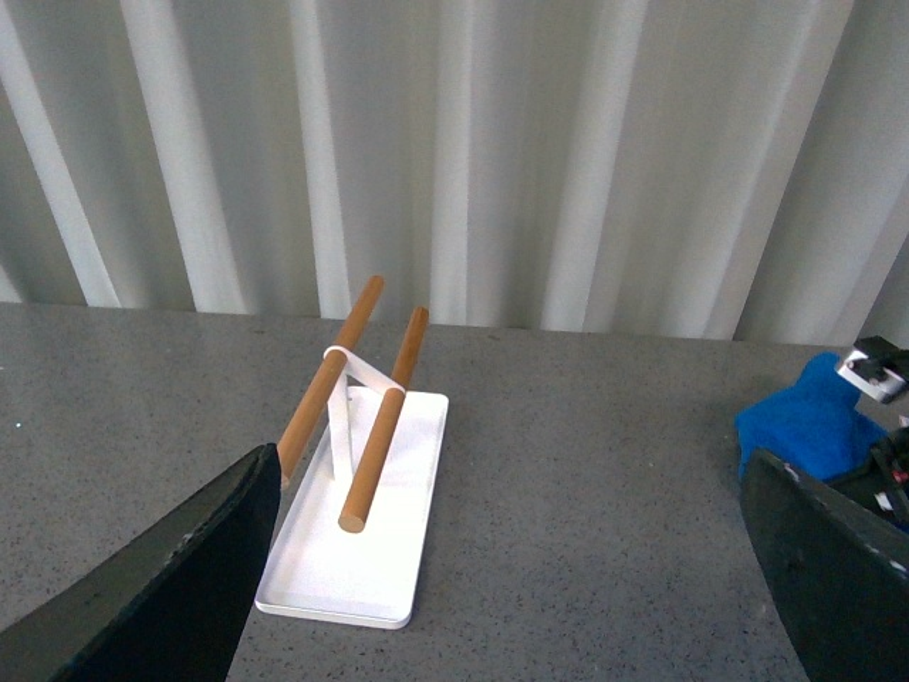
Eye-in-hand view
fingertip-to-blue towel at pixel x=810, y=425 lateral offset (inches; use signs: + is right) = 10
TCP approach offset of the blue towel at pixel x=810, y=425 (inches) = 10
